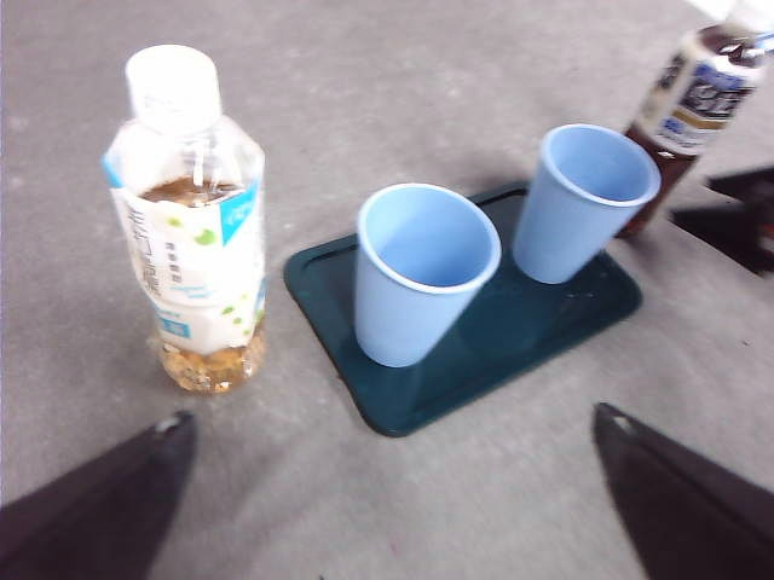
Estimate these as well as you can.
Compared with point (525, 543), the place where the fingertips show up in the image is higher.
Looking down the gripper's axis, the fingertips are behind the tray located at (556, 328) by 29.1 cm.
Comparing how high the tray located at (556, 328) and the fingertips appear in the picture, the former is higher.
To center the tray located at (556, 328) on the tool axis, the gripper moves 12.6 cm right and 10.8 cm down.
